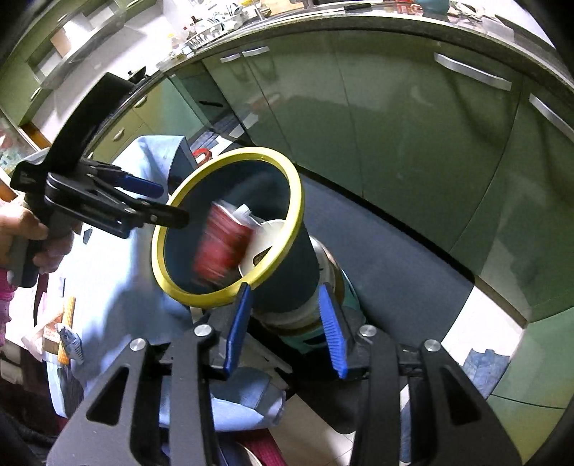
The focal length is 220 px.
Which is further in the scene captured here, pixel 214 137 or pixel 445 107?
pixel 214 137

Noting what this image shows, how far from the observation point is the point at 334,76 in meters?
0.450

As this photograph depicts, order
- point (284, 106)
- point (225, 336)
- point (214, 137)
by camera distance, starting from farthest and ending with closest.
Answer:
1. point (214, 137)
2. point (284, 106)
3. point (225, 336)

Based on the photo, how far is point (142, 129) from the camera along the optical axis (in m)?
1.463

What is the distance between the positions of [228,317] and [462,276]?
3.182 feet

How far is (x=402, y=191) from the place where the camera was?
2.083 ft

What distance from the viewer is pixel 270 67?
57.8 centimetres

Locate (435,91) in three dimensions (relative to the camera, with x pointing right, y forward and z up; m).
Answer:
(0.295, 0.280, 0.280)

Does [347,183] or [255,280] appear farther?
[347,183]

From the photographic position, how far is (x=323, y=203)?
1.088 meters

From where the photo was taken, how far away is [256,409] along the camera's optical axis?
0.804 feet

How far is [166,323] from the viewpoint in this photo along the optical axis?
0.753ft

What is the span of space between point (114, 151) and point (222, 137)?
0.998 meters

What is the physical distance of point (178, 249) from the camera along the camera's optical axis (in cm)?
33.4

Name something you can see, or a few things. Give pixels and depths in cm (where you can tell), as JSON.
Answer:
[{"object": "light blue cloth", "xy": [118, 280], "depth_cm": 22.9}, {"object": "can", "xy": [223, 247]}]

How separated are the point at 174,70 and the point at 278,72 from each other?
113.1 cm

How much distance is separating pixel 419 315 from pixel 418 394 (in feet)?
2.747

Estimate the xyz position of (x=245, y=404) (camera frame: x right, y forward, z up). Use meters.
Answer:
(-0.054, 0.247, -0.240)
